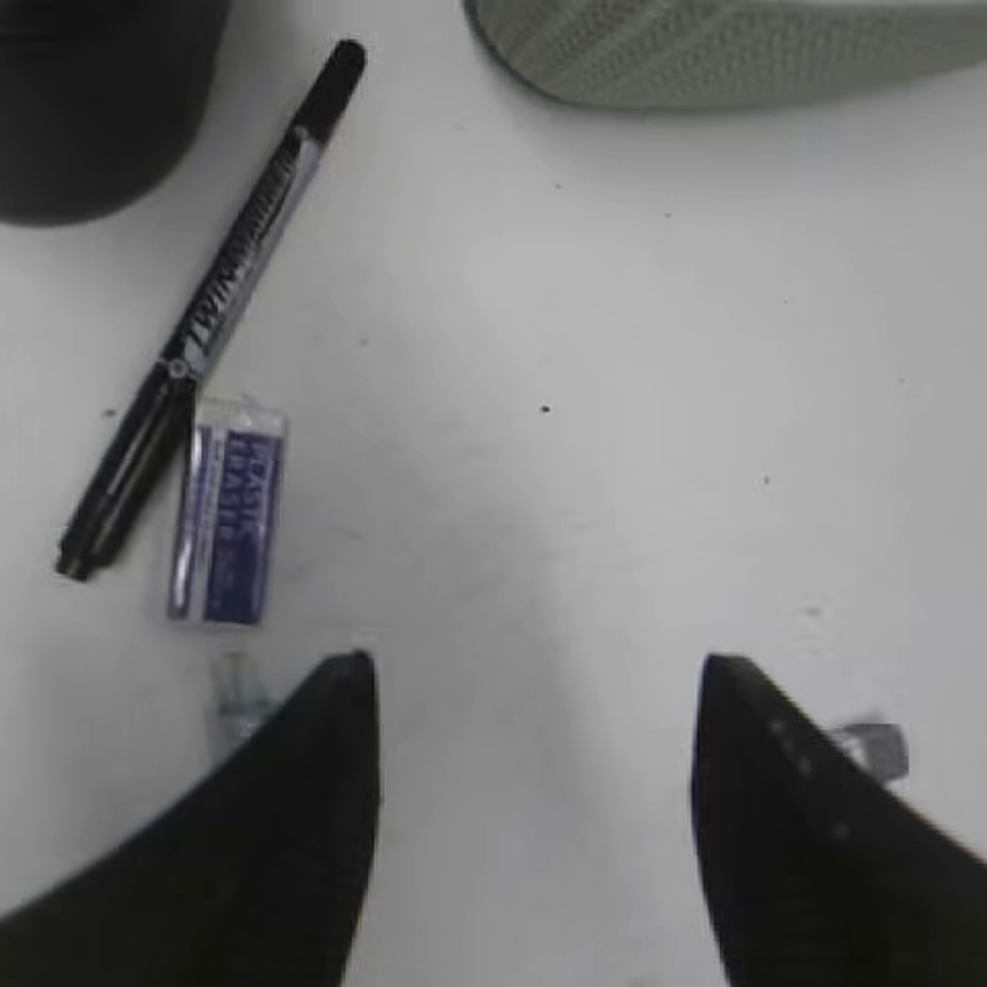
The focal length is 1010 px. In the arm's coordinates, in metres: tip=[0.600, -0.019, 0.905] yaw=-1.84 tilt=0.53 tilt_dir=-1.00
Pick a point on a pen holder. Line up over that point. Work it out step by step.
Pen holder: at (31, 112)
Going straight down, the gripper lands at: (327, 608)
Offset right in the image ~ -0.061 m
Offset up in the image ~ 0.090 m
Image right, in the arm's axes = (cos(yaw), sin(yaw)) = (cos(-1.84), sin(-1.84)) = (-0.266, -0.964)
Image up, in the arm's axes = (-sin(yaw), cos(yaw)) = (0.964, -0.266)
Move = offset right * image right + offset up * image up = -0.061 * (-0.266, -0.964) + 0.090 * (0.964, -0.266) = (0.103, 0.035) m
New position = tip + move = (0.600, -0.019) + (0.103, 0.035) = (0.703, 0.016) m
Distance to move = sqrt(0.103**2 + 0.035**2) = 0.109 m
Lined up before the move (within 0.02 m)? 0.109 >= 0.02, so no
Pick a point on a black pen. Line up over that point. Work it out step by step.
Black pen: at (155, 426)
Going straight down, the gripper lands at: (327, 608)
Offset right in the image ~ -0.040 m
Offset up in the image ~ 0.042 m
Image right, in the arm's axes = (cos(yaw), sin(yaw)) = (cos(-1.84), sin(-1.84)) = (-0.266, -0.964)
Image up, in the arm's axes = (-sin(yaw), cos(yaw)) = (0.964, -0.266)
Move = offset right * image right + offset up * image up = -0.040 * (-0.266, -0.964) + 0.042 * (0.964, -0.266) = (0.051, 0.027) m
New position = tip + move = (0.600, -0.019) + (0.051, 0.027) = (0.651, 0.008) m
Distance to move = sqrt(0.051**2 + 0.027**2) = 0.058 m
Lined up before the move (within 0.02 m)? 0.058 >= 0.02, so no
